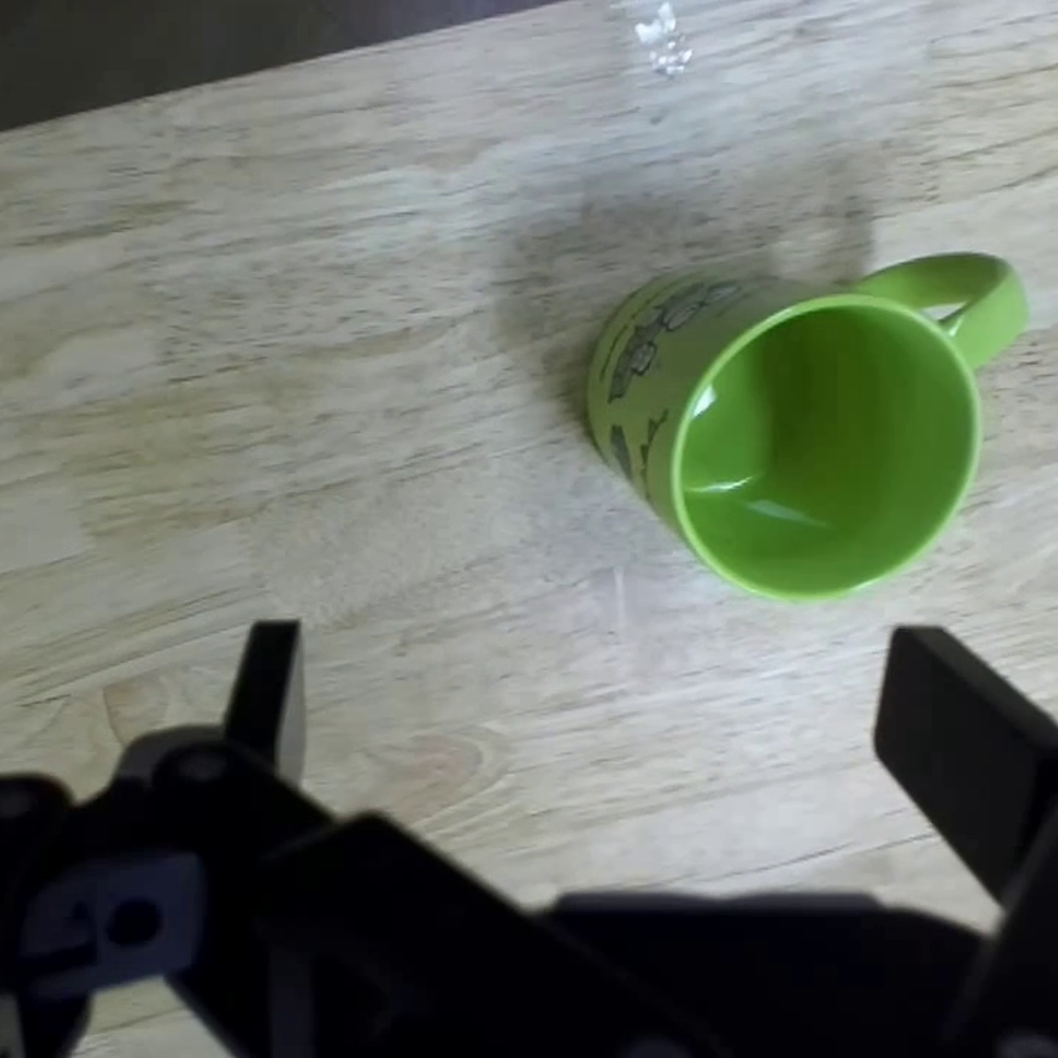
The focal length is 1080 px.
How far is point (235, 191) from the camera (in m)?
0.34
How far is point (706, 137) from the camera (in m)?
0.35
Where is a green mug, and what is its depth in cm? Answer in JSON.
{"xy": [779, 391], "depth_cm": 37.2}
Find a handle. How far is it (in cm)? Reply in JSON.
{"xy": [969, 281], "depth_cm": 31.1}
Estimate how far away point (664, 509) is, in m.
0.30
